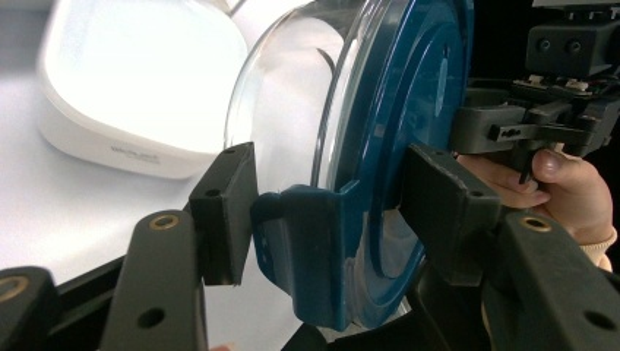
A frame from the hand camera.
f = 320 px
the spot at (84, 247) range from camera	18.6 centimetres
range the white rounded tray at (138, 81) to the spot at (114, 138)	3.5 centimetres
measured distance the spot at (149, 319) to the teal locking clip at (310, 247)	4.5 centimetres
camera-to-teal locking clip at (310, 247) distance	8.9 centimetres
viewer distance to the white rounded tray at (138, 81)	17.4 centimetres
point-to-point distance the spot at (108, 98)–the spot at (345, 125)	13.4 centimetres
